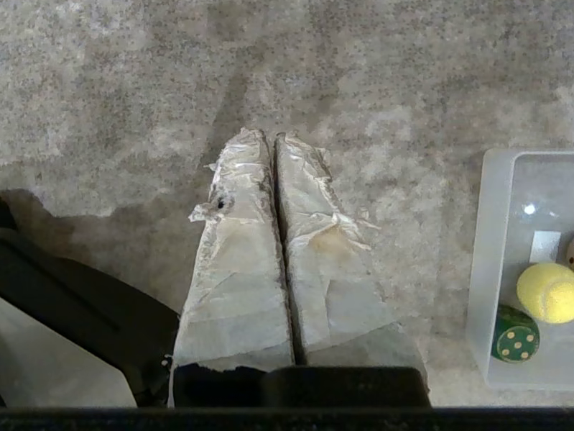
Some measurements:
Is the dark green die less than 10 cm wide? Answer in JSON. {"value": true}
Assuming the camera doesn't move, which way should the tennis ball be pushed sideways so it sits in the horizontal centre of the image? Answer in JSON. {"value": "left"}
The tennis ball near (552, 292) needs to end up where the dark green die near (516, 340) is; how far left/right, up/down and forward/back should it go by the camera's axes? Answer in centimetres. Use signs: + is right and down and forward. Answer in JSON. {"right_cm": -3.0, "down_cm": 5.9, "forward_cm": 1.6}
